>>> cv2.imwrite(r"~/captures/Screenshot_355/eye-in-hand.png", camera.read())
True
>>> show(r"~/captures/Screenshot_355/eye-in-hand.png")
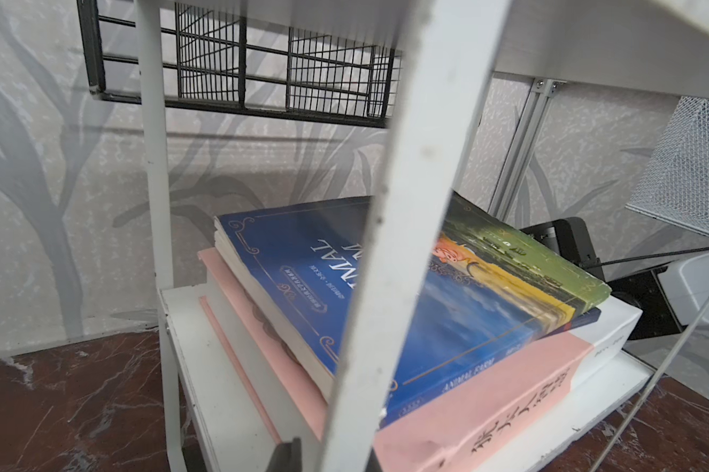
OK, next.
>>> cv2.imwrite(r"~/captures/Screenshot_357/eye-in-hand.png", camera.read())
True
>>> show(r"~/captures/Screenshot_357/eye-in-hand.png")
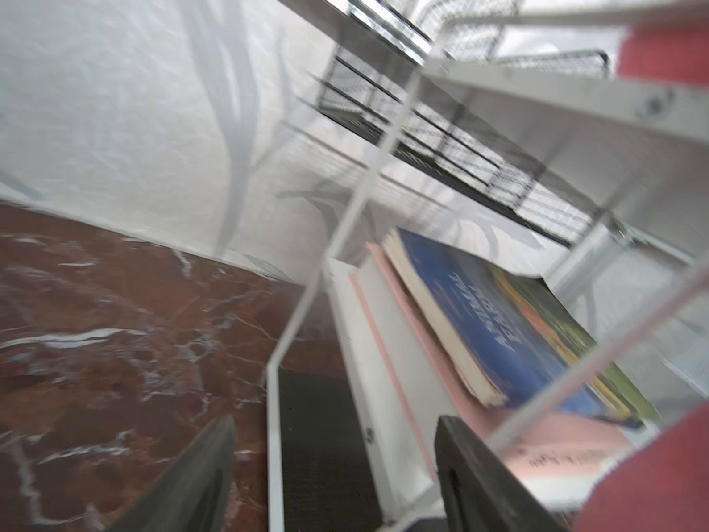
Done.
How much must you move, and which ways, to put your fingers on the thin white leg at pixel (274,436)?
Go 61 millimetres to the left, 198 millimetres down and 134 millimetres forward.
